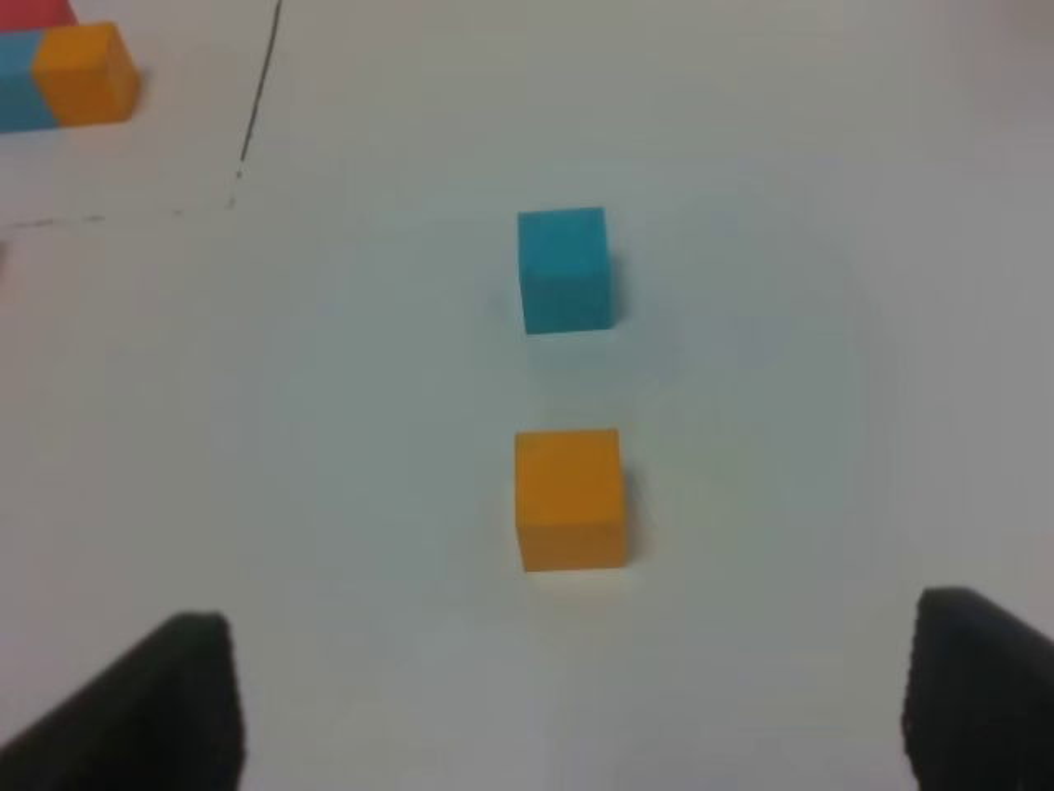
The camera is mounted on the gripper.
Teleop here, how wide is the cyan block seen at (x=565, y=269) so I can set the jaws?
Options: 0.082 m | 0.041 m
0.041 m
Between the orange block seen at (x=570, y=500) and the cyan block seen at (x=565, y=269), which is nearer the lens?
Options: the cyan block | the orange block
the orange block
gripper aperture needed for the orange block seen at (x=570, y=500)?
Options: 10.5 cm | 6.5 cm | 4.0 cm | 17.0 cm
4.0 cm
